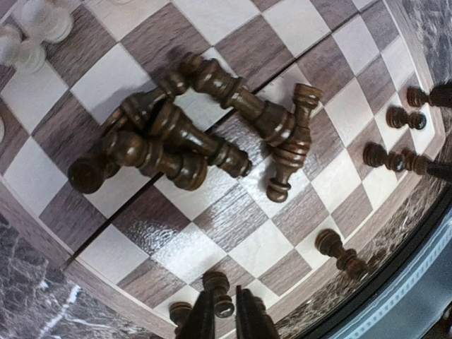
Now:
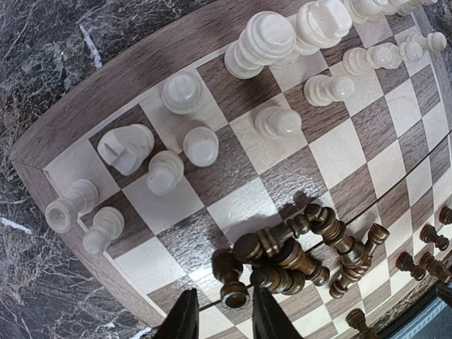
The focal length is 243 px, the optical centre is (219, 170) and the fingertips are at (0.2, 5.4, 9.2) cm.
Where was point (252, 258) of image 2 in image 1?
[112, 126]
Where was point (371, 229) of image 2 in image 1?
[295, 91]
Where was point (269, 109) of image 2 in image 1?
out of view
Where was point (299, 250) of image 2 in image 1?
[174, 112]
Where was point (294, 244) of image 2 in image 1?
[163, 104]
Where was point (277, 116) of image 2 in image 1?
out of view
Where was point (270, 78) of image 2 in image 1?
out of view
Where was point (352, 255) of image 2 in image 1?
[268, 122]
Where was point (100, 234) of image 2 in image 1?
out of view
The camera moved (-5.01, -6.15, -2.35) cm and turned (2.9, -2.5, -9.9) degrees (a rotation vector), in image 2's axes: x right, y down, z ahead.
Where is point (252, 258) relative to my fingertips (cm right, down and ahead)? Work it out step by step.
Match in image 1: (112, 126)
Lens distortion: large, but it has little effect on this depth
Corrected for the turn = (112, 126) rotated by (-2.9, 2.5, 9.9) degrees = (133, 123)
Parallax in y = 123 − 258 = -135 px
Pixels from centre = 123 − 170 = -47 px
Depth = (focal length × move down − pixels from centre × move ahead) / parallax = (243 × (-6.15) − (-47) × (-2.35)) / (-135) = (-1494.45 − 110.45) / (-135) = -1604.9 / (-135) = 11.9 cm
Right of the camera ≈ 1.7 cm
Down from the camera ≈ 4.5 cm
From the fingertips = (right, down, depth) − fingertips = (1.7, 4.5, 11.9) − (0.2, 5.4, 9.2) = (1.5, -0.9, 2.7) cm
Would closing now pinch that exact spot? no
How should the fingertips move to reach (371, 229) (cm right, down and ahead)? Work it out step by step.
Match in image 1: (295, 91)
Lens distortion: too large to triangulate
Estimated depth ≈ 12.8 cm
Right of the camera ≈ 9.4 cm
Down from the camera ≈ 3.7 cm
From the fingertips = (right, down, depth) − fingertips = (9.4, 3.7, 12.8) − (0.2, 5.4, 9.2) = (9.2, -1.7, 3.6) cm
Would closing now pinch that exact spot? no
